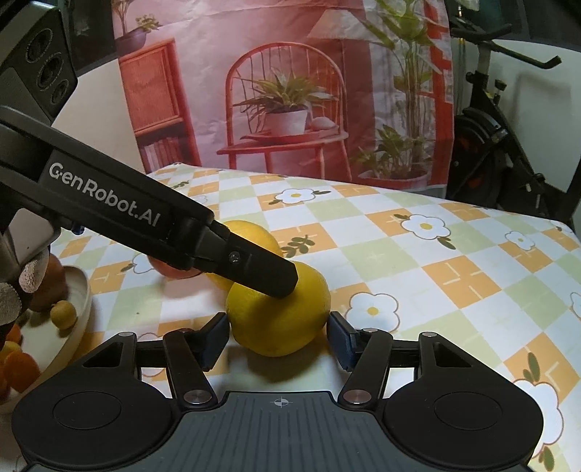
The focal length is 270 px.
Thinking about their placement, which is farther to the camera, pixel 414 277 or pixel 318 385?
pixel 414 277

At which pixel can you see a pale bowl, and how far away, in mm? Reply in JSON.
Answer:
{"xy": [78, 289], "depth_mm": 222}

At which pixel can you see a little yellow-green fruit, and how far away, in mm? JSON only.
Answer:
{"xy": [64, 314], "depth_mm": 174}

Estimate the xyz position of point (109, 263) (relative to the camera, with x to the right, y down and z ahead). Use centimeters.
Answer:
(-20.2, 1.2, 28.1)

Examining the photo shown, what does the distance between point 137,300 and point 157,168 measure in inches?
29.57

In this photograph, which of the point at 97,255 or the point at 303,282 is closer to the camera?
the point at 303,282

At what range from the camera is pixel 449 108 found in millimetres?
815

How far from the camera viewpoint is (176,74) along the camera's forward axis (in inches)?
26.45

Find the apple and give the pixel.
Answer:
(174, 272)

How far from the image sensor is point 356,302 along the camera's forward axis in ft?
0.61

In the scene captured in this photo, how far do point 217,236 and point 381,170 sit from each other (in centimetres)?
101.1

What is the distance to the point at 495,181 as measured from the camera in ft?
2.60

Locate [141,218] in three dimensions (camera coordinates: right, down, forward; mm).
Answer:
(-35, -9, 62)

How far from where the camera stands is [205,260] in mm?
91

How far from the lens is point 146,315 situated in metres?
0.20

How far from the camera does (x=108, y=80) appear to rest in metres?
0.83

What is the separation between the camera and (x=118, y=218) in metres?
0.06

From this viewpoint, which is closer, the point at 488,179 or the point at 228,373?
the point at 228,373

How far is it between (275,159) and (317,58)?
15.26 inches

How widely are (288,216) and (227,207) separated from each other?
9.5cm
